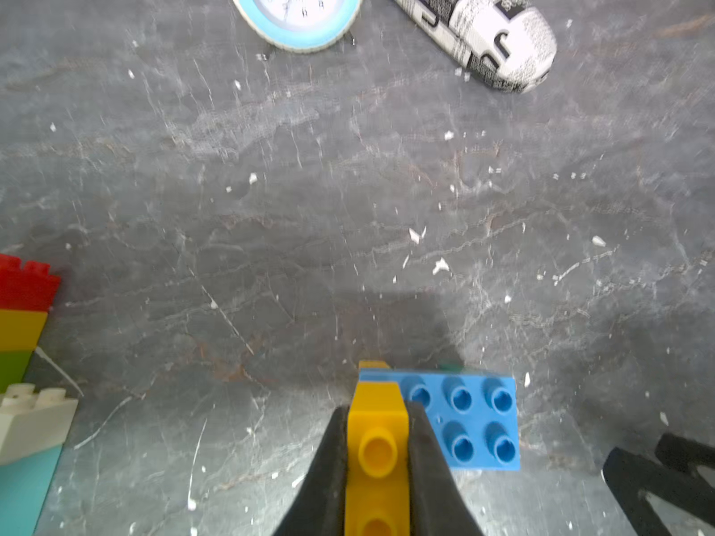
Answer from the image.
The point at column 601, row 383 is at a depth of 17.3 centimeters.
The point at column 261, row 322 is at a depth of 17.9 centimeters.
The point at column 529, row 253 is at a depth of 18.9 centimeters.
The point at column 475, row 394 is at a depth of 11.7 centimeters.
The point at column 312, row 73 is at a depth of 21.3 centimeters.
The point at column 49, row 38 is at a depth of 21.5 centimeters.
